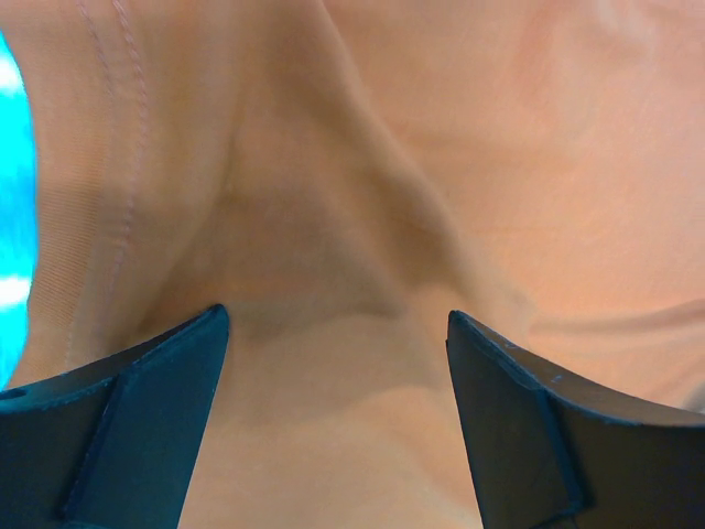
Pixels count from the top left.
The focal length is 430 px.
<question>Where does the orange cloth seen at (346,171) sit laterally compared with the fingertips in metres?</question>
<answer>0.004 to the right</answer>
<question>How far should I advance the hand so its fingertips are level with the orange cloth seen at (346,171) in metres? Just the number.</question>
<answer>0.038</answer>
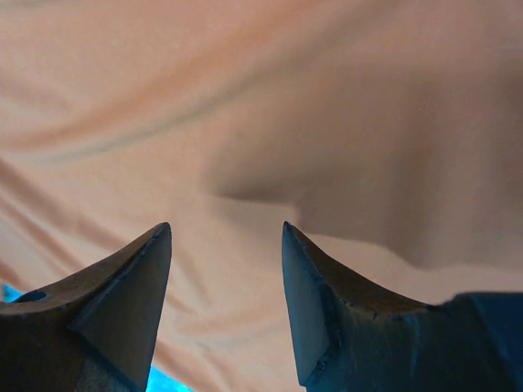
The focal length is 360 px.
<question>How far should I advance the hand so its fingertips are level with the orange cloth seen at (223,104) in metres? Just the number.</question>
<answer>0.030</answer>
